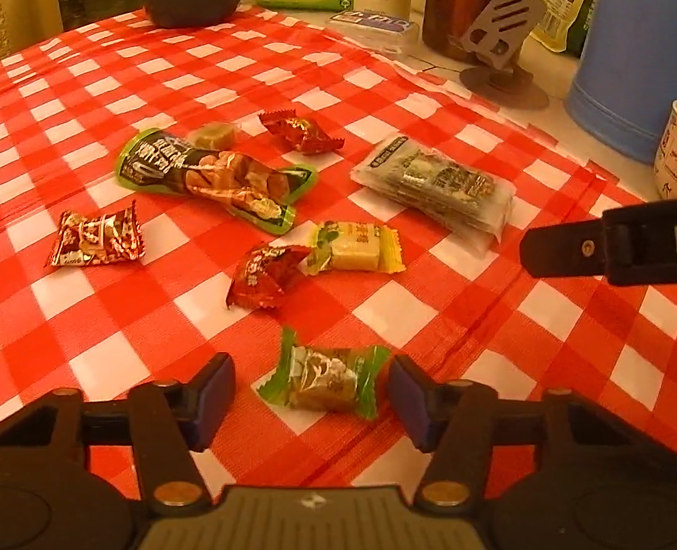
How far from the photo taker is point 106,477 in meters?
0.134

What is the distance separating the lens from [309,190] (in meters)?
0.252

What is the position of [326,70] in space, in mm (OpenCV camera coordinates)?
(-9, -172, 357)

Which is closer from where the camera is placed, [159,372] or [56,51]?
[159,372]

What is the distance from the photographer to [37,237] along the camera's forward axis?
21.1 centimetres

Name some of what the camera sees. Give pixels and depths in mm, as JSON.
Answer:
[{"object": "red candy", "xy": [263, 275], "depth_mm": 187}, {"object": "brown-red candy", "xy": [97, 238], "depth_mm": 201}, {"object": "yellow candy", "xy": [355, 246], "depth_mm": 210}, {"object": "green-wrapped candy", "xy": [327, 385], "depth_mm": 159}, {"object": "red-checked tablecloth", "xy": [18, 329], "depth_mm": 172}, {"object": "long green packet", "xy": [214, 176], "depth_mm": 223}]

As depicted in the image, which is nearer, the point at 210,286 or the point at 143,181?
the point at 210,286

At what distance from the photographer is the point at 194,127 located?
0.291 m

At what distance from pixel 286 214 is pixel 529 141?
200 millimetres

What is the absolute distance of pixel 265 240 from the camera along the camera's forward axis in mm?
224

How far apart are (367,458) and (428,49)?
42.6cm

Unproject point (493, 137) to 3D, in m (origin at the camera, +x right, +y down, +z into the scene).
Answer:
(0.114, -0.098, 0.309)

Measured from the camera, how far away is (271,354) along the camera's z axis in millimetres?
180

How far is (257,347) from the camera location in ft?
0.597

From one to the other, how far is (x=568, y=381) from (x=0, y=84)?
55.4cm

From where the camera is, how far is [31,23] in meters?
0.922

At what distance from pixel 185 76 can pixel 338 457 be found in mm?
338

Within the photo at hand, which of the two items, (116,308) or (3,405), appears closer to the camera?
(3,405)
